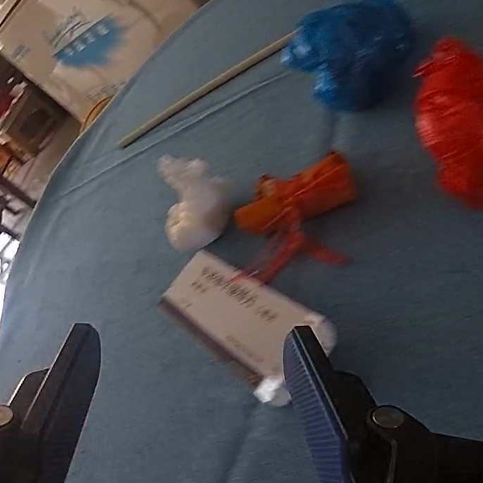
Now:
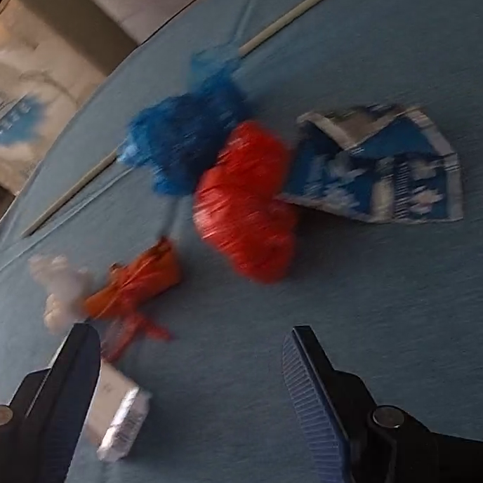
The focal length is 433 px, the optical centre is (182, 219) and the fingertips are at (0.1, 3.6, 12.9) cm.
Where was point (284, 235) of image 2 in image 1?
out of view
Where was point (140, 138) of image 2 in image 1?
[315, 39]
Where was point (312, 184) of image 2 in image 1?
out of view
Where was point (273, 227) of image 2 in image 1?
out of view
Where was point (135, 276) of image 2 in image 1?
[311, 186]
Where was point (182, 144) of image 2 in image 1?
[365, 52]
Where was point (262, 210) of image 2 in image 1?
out of view
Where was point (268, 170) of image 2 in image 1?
out of view
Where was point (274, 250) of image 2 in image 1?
out of view
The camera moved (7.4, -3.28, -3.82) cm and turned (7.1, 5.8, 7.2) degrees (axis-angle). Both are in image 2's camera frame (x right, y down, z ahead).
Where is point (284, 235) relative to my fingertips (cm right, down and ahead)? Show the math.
In image 1: out of view, so can't triangulate
Estimated depth ≈ 20.6 cm
Right of the camera ≈ 5.0 cm
Down from the camera ≈ 0.8 cm
Offset = (right, down, depth) - fingertips = (5.0, 0.8, 20.6) - (0.1, 3.6, 12.9) = (4.9, -2.8, 7.7) cm
Between the fingers? no
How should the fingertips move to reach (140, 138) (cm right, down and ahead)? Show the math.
In image 1: (315, 39)
Lens distortion: too large to triangulate
Estimated depth ≈ 29.9 cm
Right of the camera = (x - centre x) × depth / focal length = (140 - 182) × 29.9 / 433 = -2.9 cm
Down from the camera = (y - centre y) × depth / focal length = (138 - 219) × 29.9 / 433 = -5.6 cm
Offset = (right, down, depth) - fingertips = (-2.9, -5.6, 29.9) - (0.1, 3.6, 12.9) = (-3.0, -9.2, 17.0) cm
Between the fingers? no
